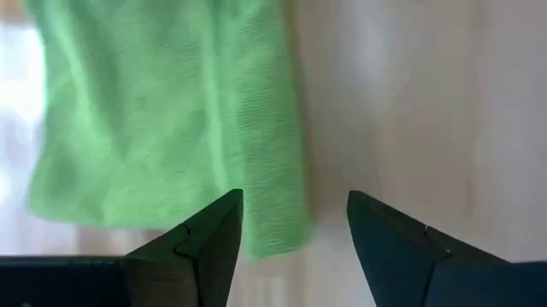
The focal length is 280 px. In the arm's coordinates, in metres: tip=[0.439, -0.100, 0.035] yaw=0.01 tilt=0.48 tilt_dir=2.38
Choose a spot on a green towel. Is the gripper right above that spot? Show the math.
Green towel: at (173, 129)
Going straight down, the gripper lands at: (322, 190)
Offset right in the image ≈ -0.092 m
Offset up in the image ≈ 0.035 m
Image right, in the arm's axes = (cos(yaw), sin(yaw)) = (cos(0.01), sin(0.01)) = (1.000, 0.010)
Image up, in the arm's axes = (-sin(yaw), cos(yaw)) = (-0.010, 1.000)
Move = offset right × image right + offset up × image up = -0.092 × (1.000, 0.010) + 0.035 × (-0.010, 1.000) = (-0.092, 0.034) m
Target = tip + move = (0.439, -0.100) + (-0.092, 0.034) = (0.347, -0.066) m
Distance to move = √((-0.092)² + 0.034²) = 0.098 m
Lined up (within 0.02 m)? 0.098 ≥ 0.02, so no
